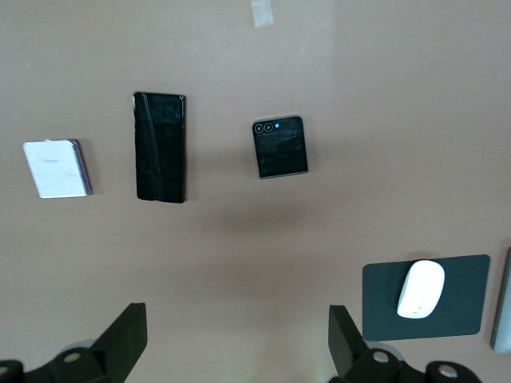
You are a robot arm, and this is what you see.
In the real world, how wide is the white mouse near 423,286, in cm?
6.2 centimeters
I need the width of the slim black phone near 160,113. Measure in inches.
2.9 inches
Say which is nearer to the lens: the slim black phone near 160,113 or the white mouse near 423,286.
The slim black phone
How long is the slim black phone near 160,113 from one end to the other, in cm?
15.5 centimeters
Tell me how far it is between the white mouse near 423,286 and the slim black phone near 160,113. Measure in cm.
48.3 centimeters
